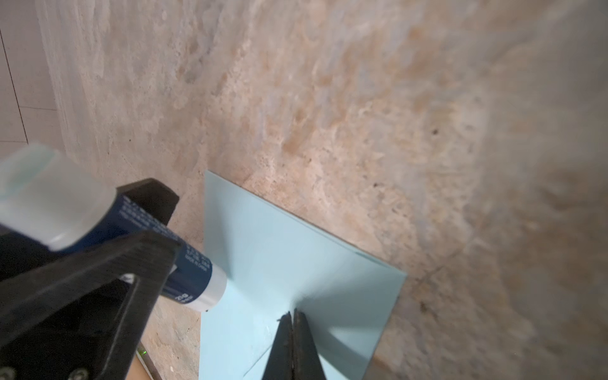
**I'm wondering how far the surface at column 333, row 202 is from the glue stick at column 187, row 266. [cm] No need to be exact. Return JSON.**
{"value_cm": 7}

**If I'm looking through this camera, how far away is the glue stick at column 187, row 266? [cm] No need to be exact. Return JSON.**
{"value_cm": 10}

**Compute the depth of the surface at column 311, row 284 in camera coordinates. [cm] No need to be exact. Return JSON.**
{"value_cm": 9}

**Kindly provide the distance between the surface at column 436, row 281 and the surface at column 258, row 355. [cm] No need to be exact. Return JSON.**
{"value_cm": 10}

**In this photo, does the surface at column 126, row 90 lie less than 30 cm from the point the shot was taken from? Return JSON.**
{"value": true}

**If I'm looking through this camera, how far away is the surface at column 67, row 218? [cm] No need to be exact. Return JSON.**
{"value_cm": 6}

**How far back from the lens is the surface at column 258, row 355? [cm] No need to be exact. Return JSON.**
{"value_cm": 12}

